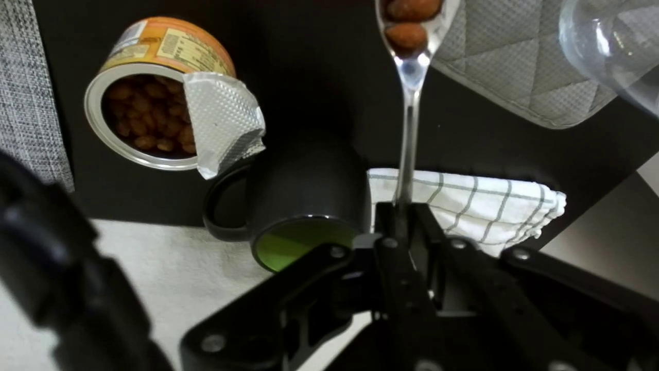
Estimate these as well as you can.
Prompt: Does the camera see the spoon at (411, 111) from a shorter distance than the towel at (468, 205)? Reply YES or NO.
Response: YES

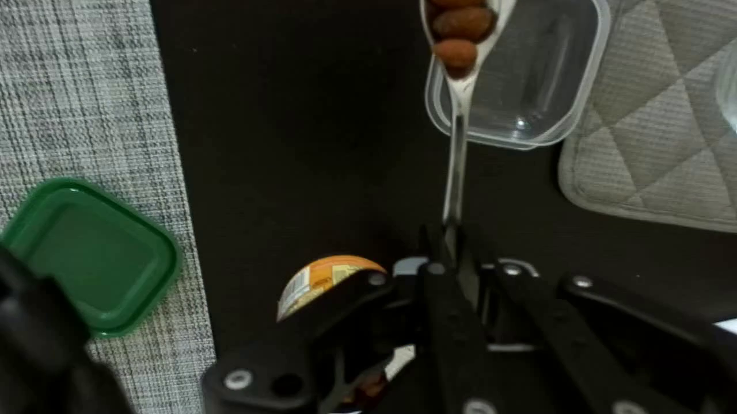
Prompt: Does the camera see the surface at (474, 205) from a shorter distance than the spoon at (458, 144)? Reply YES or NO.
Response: NO

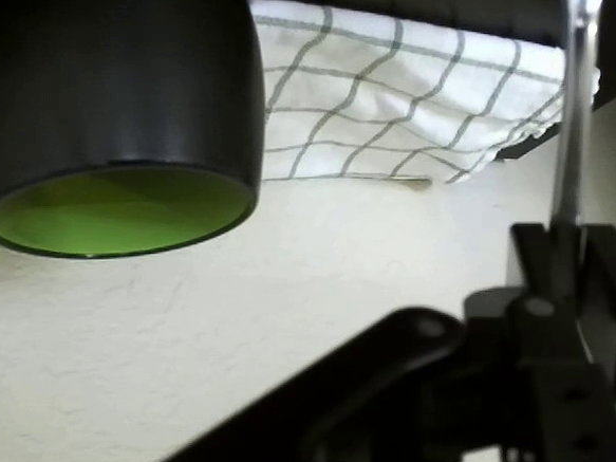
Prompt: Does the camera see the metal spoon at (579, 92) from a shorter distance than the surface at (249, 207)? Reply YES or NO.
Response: YES

